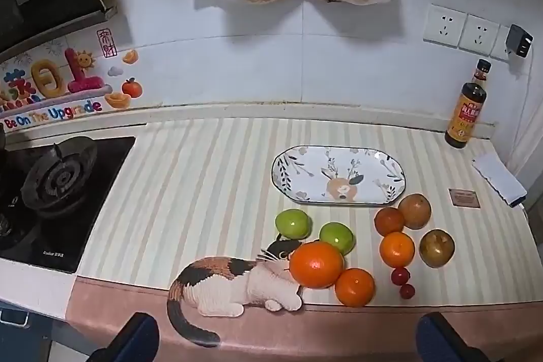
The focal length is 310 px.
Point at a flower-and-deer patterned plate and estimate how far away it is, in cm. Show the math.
Position in the image: (311, 174)
Edges: (271, 172), (404, 177)
Size in the image = sqrt((404 - 271)^2 + (177 - 172)^2) = 133 px
True size: about 27.7 cm
Depth = focal length * true size / size in the image = 310 * 27.7 / 133 = 64.6 cm
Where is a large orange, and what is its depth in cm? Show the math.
Position in the image: (396, 250)
Edges: (395, 232), (398, 267)
Size in the image = sqrt((398 - 395)^2 + (267 - 232)^2) = 35 px
True size: about 5.9 cm
Depth = focal length * true size / size in the image = 310 * 5.9 / 35 = 52.3 cm
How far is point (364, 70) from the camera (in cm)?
63.9
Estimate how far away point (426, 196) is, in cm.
61.8
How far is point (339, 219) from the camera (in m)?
0.587
